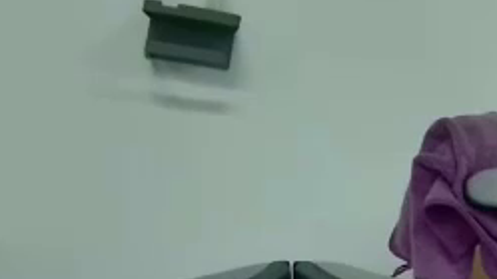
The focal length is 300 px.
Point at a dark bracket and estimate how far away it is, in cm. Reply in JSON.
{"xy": [188, 32], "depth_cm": 49.5}
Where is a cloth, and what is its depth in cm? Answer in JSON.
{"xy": [458, 204], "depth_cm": 18.5}
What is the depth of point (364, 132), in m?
0.655
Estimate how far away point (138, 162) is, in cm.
53.4
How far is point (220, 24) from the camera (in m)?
0.459
